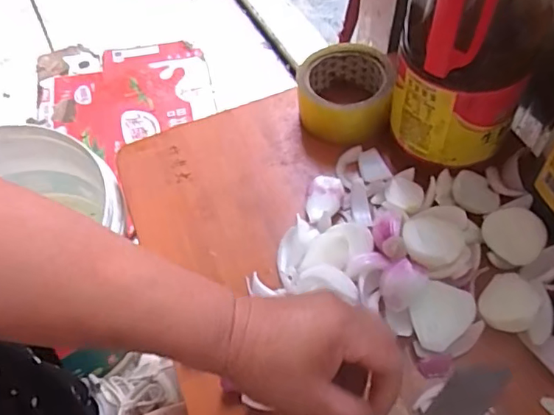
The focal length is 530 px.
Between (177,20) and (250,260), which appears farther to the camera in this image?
(177,20)

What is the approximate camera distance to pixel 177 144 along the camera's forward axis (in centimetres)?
57.2

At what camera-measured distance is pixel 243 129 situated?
1.895ft

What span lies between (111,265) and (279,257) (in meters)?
0.205

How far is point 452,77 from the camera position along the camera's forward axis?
41.6cm

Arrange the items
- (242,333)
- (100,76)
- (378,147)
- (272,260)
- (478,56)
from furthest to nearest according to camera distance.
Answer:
(100,76), (378,147), (272,260), (478,56), (242,333)

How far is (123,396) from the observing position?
1.903 feet

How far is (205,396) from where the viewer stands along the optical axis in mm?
415

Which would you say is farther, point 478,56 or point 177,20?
point 177,20

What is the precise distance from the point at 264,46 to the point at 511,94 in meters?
0.710

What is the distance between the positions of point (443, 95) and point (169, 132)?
29.7 cm

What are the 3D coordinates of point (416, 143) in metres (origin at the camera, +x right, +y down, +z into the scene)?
(0.129, -0.059, 0.490)

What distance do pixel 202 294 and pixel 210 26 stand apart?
2.904 feet

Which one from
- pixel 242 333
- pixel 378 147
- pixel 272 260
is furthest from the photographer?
pixel 378 147

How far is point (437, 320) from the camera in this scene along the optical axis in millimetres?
419

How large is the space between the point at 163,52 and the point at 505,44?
2.585 feet

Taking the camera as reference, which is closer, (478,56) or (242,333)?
(242,333)

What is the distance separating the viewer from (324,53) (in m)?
0.558

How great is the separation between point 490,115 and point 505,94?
0.073 ft

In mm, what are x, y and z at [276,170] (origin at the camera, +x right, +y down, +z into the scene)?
(0, -38, 543)

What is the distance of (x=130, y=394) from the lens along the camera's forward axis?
587 mm

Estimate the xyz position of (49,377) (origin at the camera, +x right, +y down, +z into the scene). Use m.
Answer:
(-0.180, 0.134, 0.420)

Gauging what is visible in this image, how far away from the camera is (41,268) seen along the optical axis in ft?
0.879
